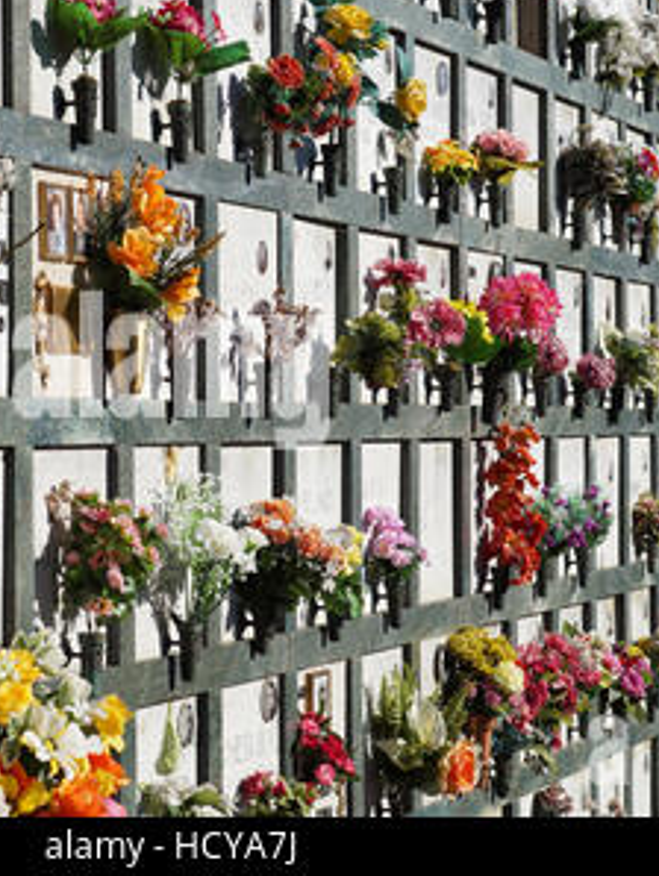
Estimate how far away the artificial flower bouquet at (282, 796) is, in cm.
734.4
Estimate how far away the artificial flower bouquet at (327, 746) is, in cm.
788.3
